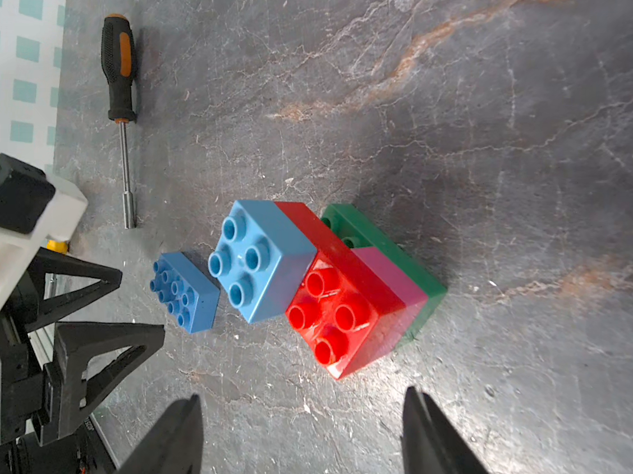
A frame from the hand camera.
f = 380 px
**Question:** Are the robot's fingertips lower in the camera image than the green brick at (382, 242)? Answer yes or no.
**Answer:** yes

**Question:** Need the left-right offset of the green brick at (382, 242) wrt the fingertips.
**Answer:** 35 mm right

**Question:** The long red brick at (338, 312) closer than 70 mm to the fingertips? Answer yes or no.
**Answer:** yes

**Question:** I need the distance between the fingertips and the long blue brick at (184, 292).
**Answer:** ~196 mm

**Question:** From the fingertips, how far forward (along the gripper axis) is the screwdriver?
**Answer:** ~323 mm

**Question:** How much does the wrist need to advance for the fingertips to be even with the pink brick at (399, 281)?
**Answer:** ~64 mm

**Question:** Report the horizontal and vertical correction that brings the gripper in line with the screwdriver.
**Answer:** 178 mm left, 42 mm up

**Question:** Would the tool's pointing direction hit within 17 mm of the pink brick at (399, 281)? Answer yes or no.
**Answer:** no

